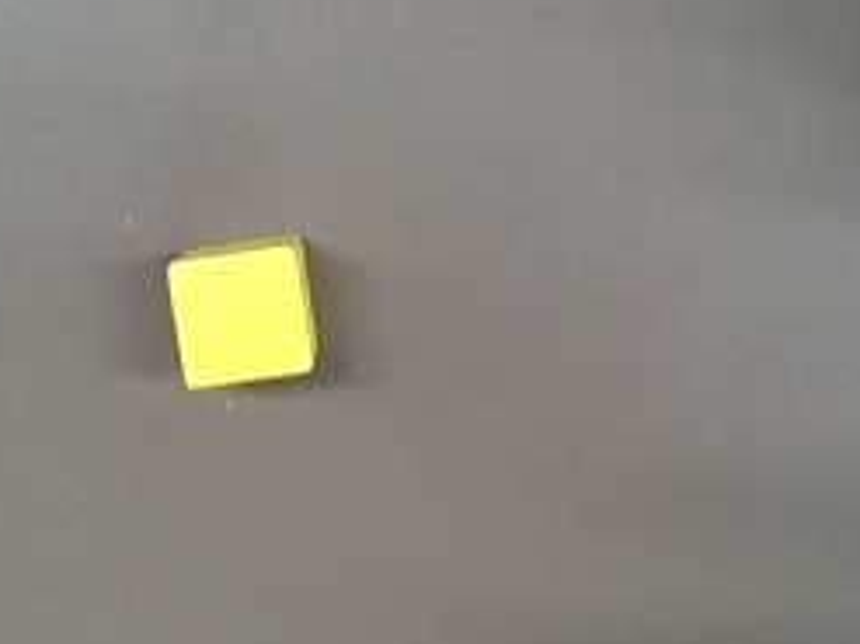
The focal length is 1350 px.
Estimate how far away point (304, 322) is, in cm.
51.0
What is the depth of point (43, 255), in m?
0.557
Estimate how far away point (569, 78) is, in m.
0.541
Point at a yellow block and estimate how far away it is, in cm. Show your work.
Position in the image: (241, 297)
Opposite edges: (234, 246), (252, 380)
Span in pixels = √((252 − 234)² + (380 − 246)²) = 135 px
Physical span ≈ 5.1 cm
Depth = focal length × physical span / span in pixels = 1350 × 5.1 / 135 = 51.0 cm
